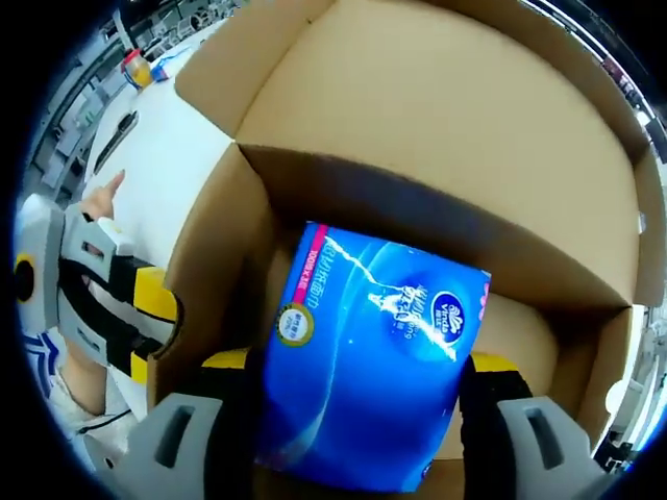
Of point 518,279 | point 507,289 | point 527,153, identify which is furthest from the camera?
point 507,289

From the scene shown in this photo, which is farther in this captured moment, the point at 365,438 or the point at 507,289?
the point at 507,289

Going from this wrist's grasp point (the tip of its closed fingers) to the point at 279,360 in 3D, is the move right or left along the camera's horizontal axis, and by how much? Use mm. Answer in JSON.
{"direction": "left", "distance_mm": 40}

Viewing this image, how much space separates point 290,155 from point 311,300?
2.12 inches

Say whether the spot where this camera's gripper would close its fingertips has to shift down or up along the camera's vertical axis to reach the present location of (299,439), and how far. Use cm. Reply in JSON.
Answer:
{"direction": "down", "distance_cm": 2.4}

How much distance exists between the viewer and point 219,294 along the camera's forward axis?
3.48 inches

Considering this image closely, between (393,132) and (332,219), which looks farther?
(332,219)

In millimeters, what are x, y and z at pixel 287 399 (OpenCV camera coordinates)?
(-27, 60, 73)

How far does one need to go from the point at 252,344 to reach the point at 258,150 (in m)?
0.118

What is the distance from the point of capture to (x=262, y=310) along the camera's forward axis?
132mm

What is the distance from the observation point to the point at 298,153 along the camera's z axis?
0.218ft

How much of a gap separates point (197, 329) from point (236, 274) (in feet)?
0.115

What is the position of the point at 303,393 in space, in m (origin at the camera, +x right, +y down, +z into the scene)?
(-0.019, 0.056, 0.074)

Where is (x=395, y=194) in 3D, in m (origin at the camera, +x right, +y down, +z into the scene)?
(0.015, -0.021, 0.074)

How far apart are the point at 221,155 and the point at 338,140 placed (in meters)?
0.043

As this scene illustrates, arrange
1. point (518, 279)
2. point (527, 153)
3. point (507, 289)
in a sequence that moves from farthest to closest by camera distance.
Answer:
point (507, 289) > point (518, 279) > point (527, 153)

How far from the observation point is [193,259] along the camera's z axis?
64 millimetres

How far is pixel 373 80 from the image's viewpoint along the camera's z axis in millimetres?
65

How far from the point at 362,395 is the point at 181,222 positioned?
9.2 cm

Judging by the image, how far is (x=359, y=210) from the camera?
0.312 ft

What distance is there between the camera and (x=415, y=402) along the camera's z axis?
7.4cm

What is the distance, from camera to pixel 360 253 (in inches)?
3.41

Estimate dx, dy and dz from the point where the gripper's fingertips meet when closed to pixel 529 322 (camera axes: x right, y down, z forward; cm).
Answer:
(14.3, 0.4, 0.8)

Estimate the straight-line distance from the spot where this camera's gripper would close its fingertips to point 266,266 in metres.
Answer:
0.082

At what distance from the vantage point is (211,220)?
6.8 centimetres

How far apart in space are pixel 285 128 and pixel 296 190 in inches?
1.22

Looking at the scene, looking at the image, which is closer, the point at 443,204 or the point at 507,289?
the point at 443,204
